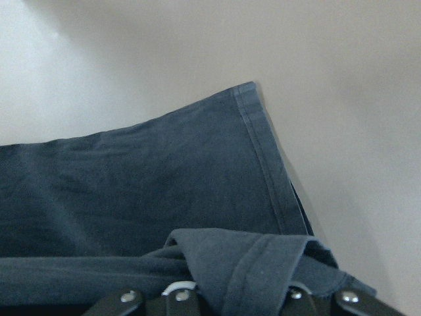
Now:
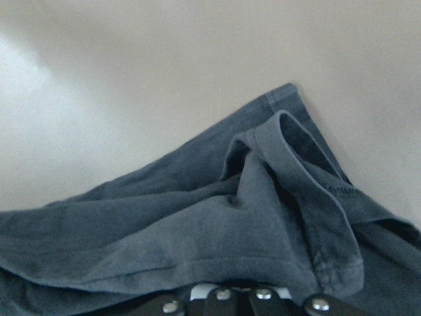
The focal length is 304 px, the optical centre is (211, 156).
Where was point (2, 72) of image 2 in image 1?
[30, 34]
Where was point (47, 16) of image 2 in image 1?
out of view
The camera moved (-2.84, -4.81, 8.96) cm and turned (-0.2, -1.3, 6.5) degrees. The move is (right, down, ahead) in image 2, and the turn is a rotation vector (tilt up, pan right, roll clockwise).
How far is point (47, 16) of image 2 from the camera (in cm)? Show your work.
In image 1: out of view, so can't triangulate
Depth by eye ~ 34.3 cm
